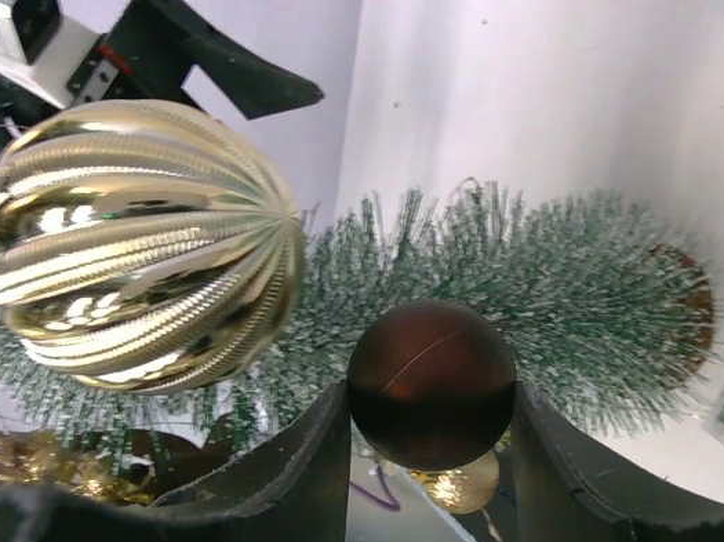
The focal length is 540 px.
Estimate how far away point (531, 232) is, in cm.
25.1
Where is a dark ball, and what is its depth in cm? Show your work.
Location: (430, 371)
Opposite edges: (431, 301), (431, 470)
Size in the image = 470 − 301 = 169 px
True size ≈ 4.5 cm
Depth = focal length × true size ÷ size in the image = 540 × 4.5 ÷ 169 = 14.4 cm
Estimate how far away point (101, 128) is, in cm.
11.7
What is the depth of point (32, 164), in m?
0.114
